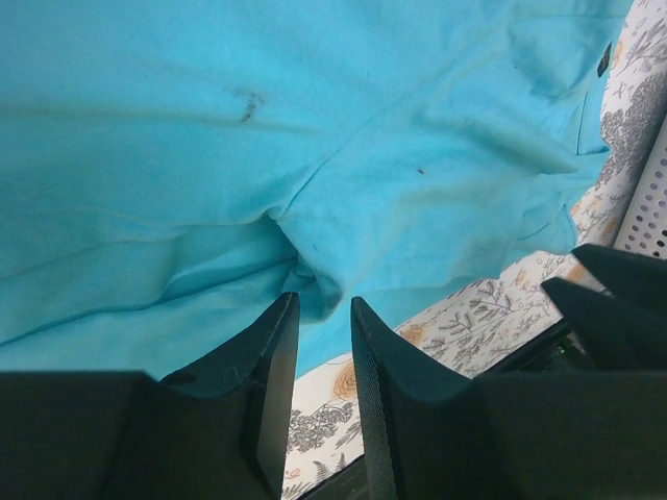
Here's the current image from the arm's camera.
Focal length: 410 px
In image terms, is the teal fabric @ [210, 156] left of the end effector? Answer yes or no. Yes
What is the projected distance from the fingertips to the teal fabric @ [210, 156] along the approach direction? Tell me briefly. Estimated 2.6 cm.
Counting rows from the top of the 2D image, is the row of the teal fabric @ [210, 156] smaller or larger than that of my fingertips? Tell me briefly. The row number is smaller for the teal fabric @ [210, 156].
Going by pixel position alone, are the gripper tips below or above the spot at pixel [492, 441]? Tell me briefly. The gripper tips appear above the spot at pixel [492, 441] in the shot.
